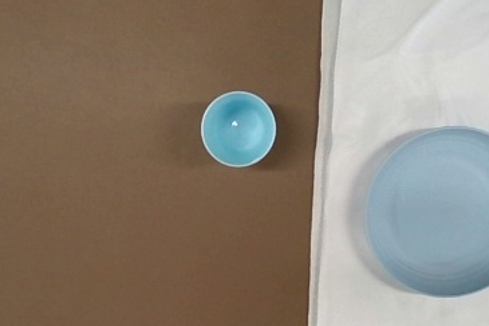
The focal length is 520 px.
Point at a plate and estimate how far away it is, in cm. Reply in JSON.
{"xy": [452, 200], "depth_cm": 60.5}
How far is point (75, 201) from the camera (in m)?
0.622
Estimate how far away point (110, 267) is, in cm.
63.1
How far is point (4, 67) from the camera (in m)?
0.603
